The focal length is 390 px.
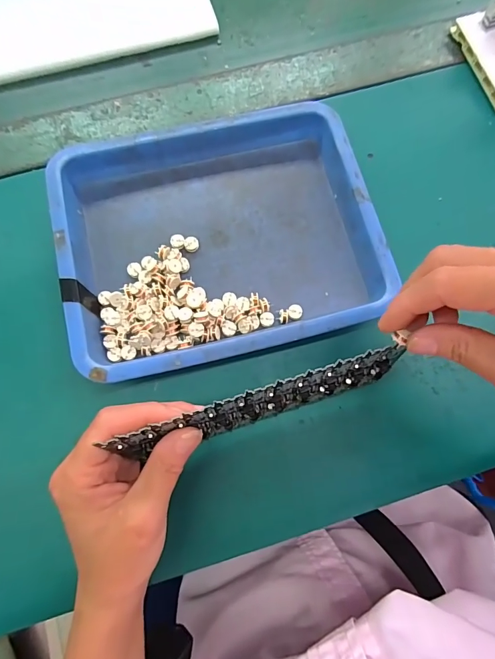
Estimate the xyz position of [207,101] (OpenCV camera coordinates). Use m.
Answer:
(-0.033, -0.189, 0.321)

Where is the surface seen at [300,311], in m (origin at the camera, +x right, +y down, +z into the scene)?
(0.037, -0.012, 0.271)

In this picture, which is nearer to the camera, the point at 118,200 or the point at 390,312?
the point at 390,312

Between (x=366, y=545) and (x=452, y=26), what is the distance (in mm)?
469

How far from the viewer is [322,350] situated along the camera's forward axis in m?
0.273

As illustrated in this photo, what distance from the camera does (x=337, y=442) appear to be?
26.1cm

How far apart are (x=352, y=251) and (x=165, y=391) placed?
0.553 ft

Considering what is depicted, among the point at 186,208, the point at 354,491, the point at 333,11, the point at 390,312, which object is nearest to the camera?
the point at 390,312

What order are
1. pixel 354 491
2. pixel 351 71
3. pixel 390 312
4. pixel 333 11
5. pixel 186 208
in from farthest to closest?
pixel 333 11 → pixel 351 71 → pixel 186 208 → pixel 354 491 → pixel 390 312

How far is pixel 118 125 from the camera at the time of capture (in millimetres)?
313

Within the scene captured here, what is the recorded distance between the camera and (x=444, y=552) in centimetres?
34.0

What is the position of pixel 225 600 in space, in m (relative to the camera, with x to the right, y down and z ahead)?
(-0.021, 0.248, 0.355)

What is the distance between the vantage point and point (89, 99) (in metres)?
0.325

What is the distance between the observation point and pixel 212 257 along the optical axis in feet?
0.919

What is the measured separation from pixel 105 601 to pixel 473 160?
389 millimetres

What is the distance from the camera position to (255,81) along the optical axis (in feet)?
1.064

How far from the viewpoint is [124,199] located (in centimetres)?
29.4

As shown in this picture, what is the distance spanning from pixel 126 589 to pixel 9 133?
338mm

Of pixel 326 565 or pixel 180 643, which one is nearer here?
pixel 180 643

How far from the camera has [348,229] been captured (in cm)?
28.8

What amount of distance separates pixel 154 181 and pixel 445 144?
0.237 metres

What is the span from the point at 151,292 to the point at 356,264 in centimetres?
14.8

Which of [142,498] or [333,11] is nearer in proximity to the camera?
[142,498]
